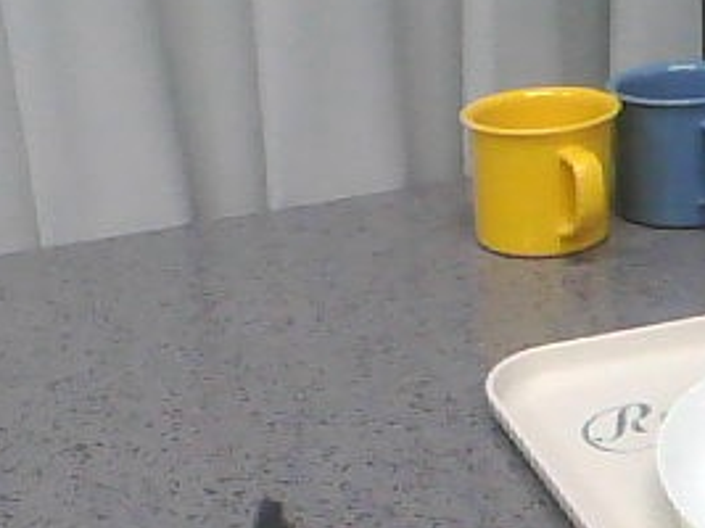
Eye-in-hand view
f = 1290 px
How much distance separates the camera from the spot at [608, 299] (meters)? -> 0.606 m
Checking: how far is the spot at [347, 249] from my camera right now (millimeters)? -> 696 mm
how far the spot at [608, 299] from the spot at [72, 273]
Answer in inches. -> 11.3 in
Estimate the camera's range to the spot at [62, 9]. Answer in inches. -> 27.5 in
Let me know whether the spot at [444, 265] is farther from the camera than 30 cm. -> yep
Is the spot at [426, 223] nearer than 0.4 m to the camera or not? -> nope
